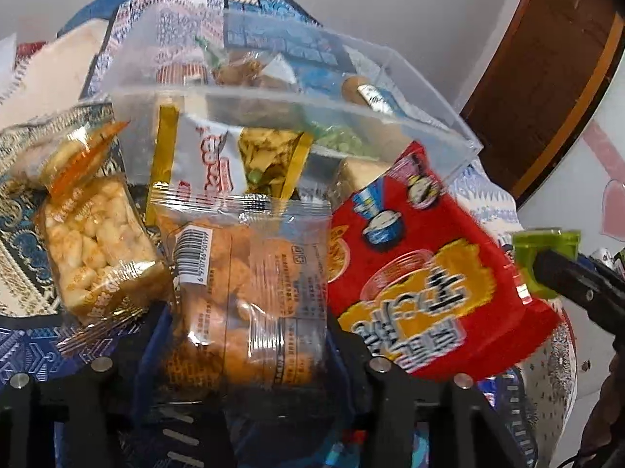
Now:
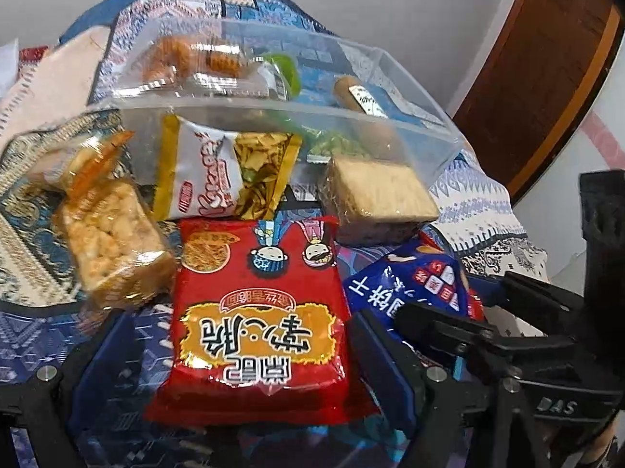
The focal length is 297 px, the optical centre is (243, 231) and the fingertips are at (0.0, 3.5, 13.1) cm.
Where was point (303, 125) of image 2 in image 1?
[312, 121]
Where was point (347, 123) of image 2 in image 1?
[358, 121]
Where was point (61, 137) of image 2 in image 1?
[49, 131]
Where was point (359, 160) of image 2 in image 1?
[371, 164]
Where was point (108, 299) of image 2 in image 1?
[91, 315]
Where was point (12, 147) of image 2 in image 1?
out of view
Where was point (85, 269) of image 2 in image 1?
[65, 281]
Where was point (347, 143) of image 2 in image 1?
[358, 143]
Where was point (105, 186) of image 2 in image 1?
[92, 184]
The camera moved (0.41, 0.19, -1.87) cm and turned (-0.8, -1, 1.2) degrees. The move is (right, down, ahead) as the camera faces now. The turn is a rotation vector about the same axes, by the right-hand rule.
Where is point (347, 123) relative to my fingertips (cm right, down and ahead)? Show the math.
In image 1: (358, 121)
Lens distortion: too large to triangulate
Estimated depth ≈ 16.6 cm
Right of the camera ≈ 6.4 cm
Down from the camera ≈ -6.6 cm
From the fingertips = (right, down, depth) − fingertips = (6.4, -6.6, 16.6) − (0.0, 3.5, 13.1) = (6.4, -10.1, 3.5) cm
If I closed now, would that point be between the fingertips? no
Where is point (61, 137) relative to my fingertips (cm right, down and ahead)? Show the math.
In image 1: (49, 131)
Lens distortion: too large to triangulate
Estimated depth ≈ 21.2 cm
Right of the camera ≈ -15.8 cm
Down from the camera ≈ -8.1 cm
From the fingertips = (right, down, depth) − fingertips = (-15.8, -8.1, 21.2) − (0.0, 3.5, 13.1) = (-15.8, -11.6, 8.1) cm
If I closed now, would that point be between the fingertips? no
